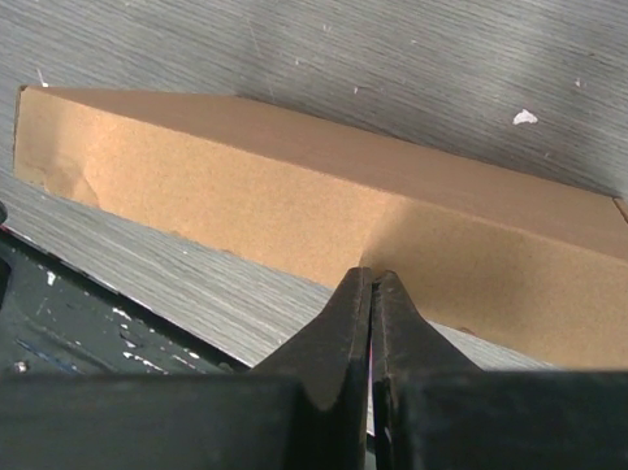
Which is at a greater distance from the camera, pixel (104, 247) or pixel (18, 144)?

Pixel (104, 247)

Depth reading at pixel (434, 196)? No need to be exact. Write numbers in words.

Six inches

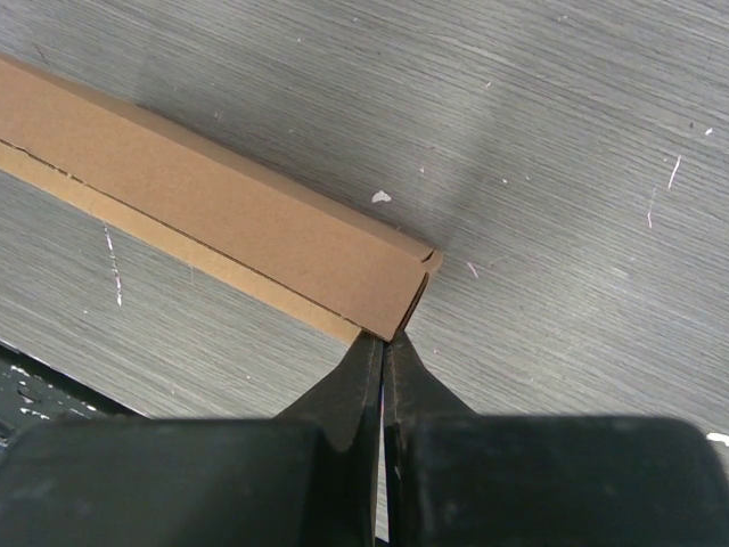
Depth reading at pixel (653, 70)? No need to be exact. Write numbers in words.

Nine inches

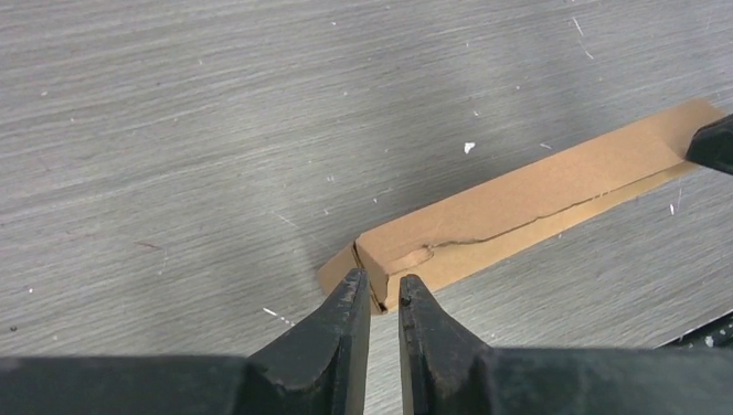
Depth reading at pixel (130, 266)? No need to be exact. Write numbers in words.

Eleven inches

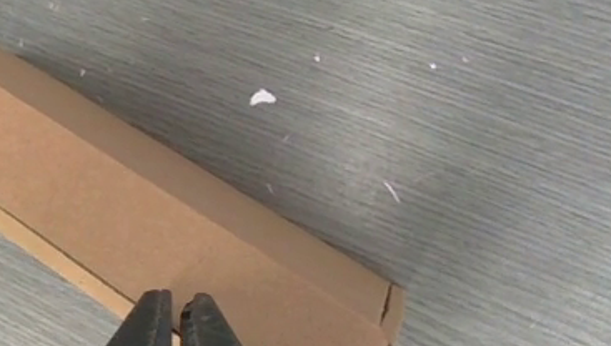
Depth reading at pixel (415, 270)? No need to be exact. Write numbers in words.

Eleven inches

